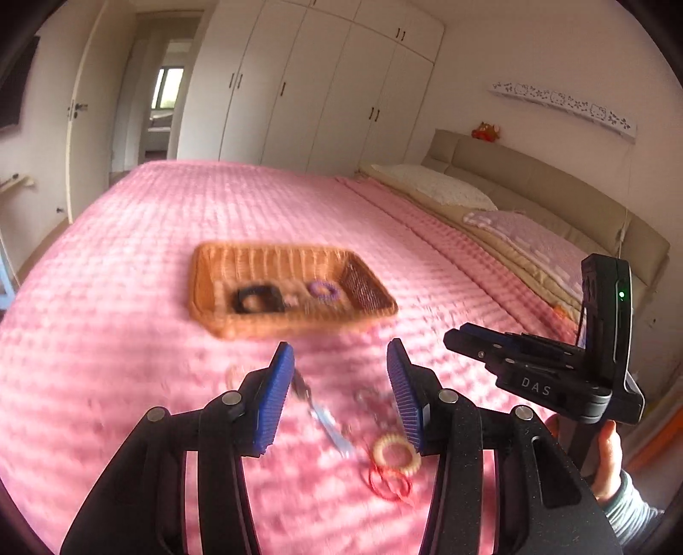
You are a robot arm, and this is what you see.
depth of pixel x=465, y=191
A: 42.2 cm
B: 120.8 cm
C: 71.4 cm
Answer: B
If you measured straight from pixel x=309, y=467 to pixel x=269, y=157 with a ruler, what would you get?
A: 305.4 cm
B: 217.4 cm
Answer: B
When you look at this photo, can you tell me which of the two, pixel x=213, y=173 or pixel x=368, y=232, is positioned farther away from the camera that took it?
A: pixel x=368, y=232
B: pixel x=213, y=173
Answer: B
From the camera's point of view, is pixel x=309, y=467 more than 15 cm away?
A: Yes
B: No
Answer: A
